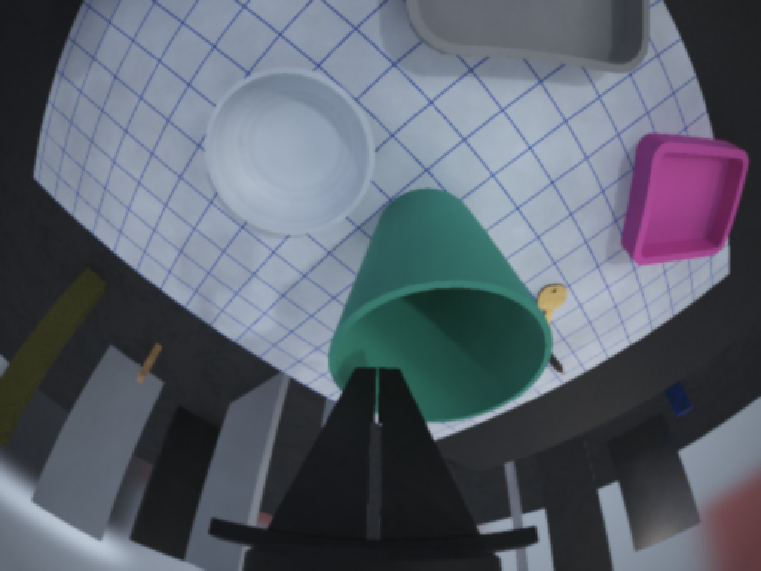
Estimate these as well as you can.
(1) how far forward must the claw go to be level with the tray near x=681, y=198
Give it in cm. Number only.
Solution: 9.7
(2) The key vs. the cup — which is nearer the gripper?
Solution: cup
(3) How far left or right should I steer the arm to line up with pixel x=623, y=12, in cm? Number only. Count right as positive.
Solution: +13.5
